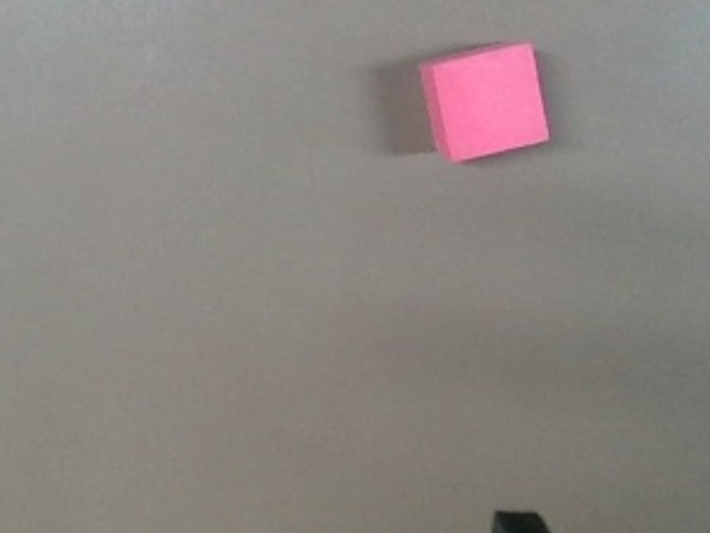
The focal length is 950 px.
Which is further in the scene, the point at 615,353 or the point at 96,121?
the point at 615,353

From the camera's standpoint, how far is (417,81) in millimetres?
617

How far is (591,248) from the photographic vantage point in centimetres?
64.8

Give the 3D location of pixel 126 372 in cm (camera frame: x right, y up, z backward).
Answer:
(-15.9, -7.4, -65.3)

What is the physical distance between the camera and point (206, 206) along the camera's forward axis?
629 mm

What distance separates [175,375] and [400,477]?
6.82 inches

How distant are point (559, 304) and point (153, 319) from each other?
0.275 m

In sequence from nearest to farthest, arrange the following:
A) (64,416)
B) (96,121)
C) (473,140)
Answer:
(473,140)
(96,121)
(64,416)

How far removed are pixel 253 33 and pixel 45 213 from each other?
0.185 m

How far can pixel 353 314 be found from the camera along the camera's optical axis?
25.62 inches

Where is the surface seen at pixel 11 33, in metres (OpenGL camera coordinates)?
(-0.225, 0.153, -0.596)

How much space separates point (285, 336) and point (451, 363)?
11.5cm

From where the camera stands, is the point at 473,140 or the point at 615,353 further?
the point at 615,353

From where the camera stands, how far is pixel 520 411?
26.46 inches

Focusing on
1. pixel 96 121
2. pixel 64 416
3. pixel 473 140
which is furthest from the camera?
pixel 64 416

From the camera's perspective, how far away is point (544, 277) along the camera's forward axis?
65.1 cm

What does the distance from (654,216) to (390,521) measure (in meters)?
0.278

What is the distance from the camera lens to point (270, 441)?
669 millimetres

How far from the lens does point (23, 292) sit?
2.089ft

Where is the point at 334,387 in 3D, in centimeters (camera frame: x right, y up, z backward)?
(-1.5, -8.3, -66.2)

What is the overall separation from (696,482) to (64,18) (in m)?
0.534

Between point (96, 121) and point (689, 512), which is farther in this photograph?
point (689, 512)

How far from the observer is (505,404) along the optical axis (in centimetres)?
67.0
